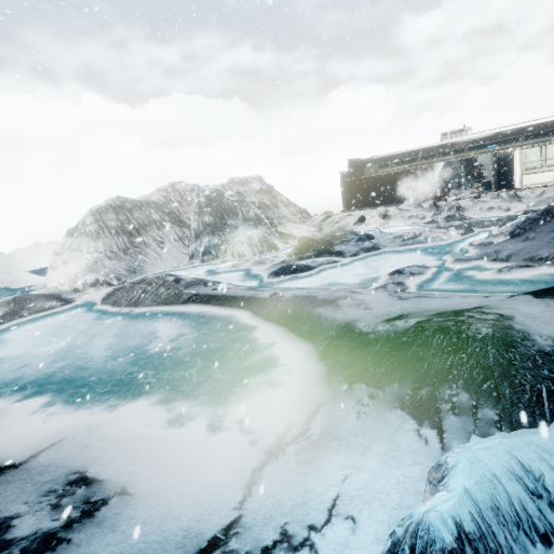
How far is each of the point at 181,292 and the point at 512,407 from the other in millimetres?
11254

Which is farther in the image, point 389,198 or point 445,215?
point 389,198

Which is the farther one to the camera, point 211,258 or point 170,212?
point 170,212

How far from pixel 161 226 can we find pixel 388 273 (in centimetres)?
1856

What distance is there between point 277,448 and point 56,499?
2.62 metres

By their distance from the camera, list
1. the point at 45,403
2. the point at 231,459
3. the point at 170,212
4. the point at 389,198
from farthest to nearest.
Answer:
the point at 389,198 → the point at 170,212 → the point at 45,403 → the point at 231,459

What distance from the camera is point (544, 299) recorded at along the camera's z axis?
20.8 feet

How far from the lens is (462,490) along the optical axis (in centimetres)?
254

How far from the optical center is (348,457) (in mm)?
4027

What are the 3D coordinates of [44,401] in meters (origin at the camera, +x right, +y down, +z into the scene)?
(-4.75, 2.54, 7.32)

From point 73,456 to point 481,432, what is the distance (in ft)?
17.6

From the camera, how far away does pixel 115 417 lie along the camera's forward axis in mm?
6080

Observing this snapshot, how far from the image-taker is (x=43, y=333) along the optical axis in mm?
12994

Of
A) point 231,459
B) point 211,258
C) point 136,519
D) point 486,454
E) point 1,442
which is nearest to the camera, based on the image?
point 486,454

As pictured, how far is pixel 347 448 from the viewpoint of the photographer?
13.6ft

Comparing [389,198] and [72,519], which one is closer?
[72,519]

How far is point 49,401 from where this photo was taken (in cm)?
731

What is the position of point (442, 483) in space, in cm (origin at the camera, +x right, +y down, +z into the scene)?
(132, 164, 274)

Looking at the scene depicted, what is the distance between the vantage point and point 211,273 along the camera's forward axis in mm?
18159

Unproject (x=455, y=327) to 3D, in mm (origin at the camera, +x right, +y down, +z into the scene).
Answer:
(2815, 796, 5370)

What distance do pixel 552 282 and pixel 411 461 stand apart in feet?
26.1

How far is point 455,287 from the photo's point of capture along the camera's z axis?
10.0 metres

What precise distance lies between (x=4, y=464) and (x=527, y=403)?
23.0ft
